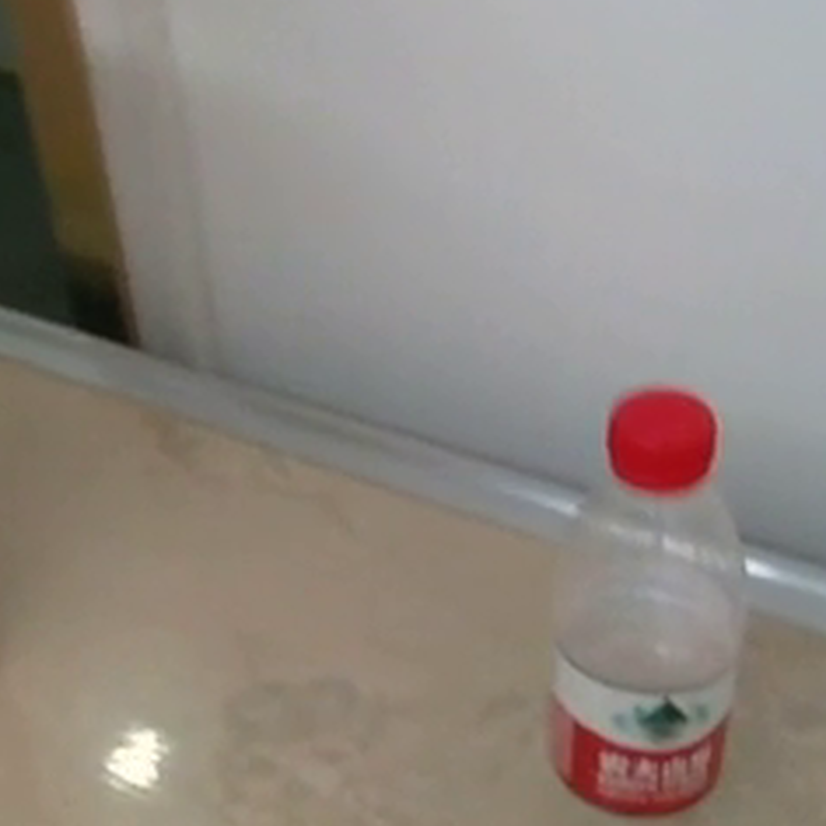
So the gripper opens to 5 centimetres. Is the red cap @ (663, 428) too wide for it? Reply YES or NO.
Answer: NO
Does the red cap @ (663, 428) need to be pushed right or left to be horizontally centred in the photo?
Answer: left
